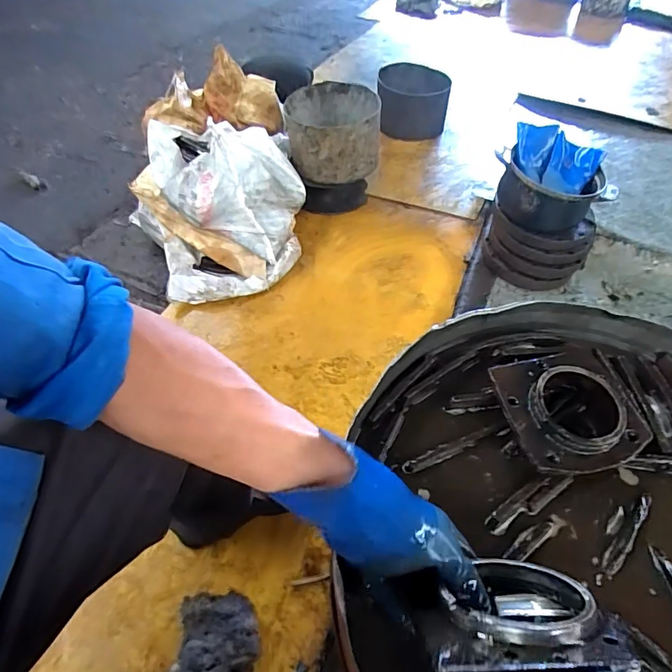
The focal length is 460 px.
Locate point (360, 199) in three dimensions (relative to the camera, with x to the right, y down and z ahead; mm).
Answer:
(86, -453, 1509)

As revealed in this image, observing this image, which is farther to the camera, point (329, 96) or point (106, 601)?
point (329, 96)

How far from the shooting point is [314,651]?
2.433ft

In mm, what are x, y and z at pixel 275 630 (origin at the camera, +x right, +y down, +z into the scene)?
(-95, 470, 767)

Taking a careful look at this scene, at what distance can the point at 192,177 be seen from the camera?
3.931 feet

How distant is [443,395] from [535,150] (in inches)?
32.02

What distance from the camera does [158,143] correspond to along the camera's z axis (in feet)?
3.847

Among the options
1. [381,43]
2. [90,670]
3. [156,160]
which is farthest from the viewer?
[381,43]

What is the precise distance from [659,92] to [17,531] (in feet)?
9.064

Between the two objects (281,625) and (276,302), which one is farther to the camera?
(276,302)

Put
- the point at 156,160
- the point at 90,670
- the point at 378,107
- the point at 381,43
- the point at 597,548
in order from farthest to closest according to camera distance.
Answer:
the point at 381,43 → the point at 378,107 → the point at 156,160 → the point at 90,670 → the point at 597,548

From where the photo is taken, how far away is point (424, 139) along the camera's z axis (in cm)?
180.8

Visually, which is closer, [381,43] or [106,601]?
[106,601]

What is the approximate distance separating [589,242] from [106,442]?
1177mm

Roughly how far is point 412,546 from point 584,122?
6.699ft

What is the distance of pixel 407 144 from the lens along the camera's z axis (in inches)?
69.01

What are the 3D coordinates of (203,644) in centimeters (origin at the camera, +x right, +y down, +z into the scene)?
(-19.3, 45.5, 71.5)

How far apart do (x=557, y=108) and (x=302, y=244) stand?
1.365 metres

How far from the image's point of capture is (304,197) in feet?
4.512

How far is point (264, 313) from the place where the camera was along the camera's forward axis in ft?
3.966

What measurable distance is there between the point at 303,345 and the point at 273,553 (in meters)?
0.479

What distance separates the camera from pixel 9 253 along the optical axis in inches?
11.75

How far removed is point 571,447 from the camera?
1.685 feet
